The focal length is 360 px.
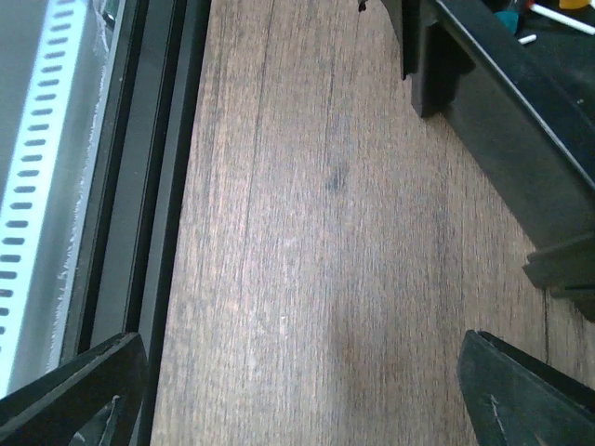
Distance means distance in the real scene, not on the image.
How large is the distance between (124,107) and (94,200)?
6.3 cm

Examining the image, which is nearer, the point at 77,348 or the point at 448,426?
the point at 448,426

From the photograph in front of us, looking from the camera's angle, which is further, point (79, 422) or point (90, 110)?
point (90, 110)

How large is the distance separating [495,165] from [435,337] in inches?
3.02

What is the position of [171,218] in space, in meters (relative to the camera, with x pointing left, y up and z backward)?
(0.070, 0.002, -0.205)

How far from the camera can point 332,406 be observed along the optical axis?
162 mm

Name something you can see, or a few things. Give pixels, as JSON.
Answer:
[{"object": "black bin", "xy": [493, 93]}]

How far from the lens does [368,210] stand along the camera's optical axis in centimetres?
17.6

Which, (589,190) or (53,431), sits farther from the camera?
(589,190)

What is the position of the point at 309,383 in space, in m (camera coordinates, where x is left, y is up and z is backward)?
(-0.006, -0.074, -0.167)

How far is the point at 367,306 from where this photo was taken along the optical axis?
16.7 cm

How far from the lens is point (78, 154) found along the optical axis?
0.23 m

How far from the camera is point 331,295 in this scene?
17.3 centimetres

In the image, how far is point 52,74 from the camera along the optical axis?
0.822ft

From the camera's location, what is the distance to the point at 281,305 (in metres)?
0.18

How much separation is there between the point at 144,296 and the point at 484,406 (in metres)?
0.17

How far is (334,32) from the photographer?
20.2 centimetres

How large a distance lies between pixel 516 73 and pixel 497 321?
0.337 feet
